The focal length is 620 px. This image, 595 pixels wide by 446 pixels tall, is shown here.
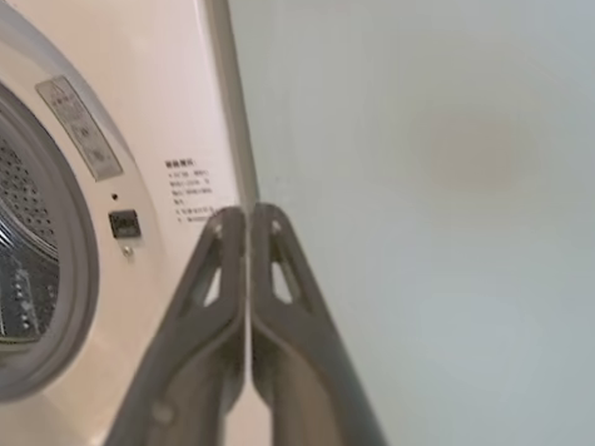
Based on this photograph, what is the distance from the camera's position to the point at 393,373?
0.448m

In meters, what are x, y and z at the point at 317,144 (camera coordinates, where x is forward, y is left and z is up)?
(0.384, -0.012, 0.049)

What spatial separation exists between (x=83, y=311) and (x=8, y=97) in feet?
0.597

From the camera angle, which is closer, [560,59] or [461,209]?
[560,59]

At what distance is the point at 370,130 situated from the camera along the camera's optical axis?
374 mm

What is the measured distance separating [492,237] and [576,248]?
1.92 inches

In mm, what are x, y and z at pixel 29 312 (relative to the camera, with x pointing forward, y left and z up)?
(523, 230, -78)

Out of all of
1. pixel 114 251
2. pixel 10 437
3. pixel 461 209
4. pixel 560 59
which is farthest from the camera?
pixel 10 437

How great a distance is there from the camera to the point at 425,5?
338mm

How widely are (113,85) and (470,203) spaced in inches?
9.42

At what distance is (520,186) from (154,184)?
235mm

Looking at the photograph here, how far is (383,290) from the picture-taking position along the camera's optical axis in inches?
16.57

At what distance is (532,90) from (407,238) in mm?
118

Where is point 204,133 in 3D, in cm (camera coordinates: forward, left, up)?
(39.3, 6.0, 5.8)

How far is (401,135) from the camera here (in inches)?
14.67

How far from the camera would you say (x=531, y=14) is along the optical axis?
331 mm

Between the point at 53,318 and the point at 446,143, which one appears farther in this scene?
the point at 53,318

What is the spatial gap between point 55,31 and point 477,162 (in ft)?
0.919

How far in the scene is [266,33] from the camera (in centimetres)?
35.9

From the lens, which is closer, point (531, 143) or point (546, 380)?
point (531, 143)

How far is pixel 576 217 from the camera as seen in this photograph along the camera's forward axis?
0.377 meters

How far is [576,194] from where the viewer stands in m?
0.371

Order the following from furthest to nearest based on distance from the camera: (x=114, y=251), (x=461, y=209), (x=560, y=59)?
1. (x=114, y=251)
2. (x=461, y=209)
3. (x=560, y=59)
